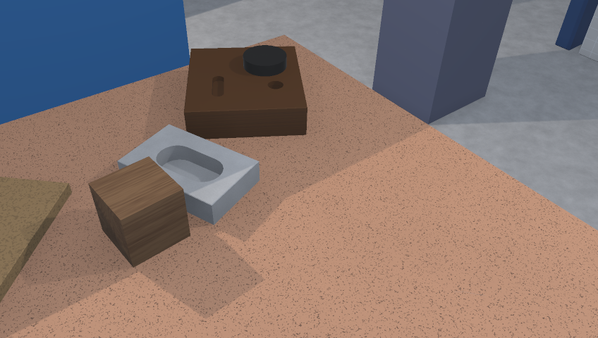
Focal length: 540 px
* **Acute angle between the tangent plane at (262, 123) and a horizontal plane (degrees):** 90
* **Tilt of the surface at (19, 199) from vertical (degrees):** 90
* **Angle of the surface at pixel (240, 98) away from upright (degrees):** 90
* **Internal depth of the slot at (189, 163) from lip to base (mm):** 15
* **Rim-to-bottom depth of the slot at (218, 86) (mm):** 5
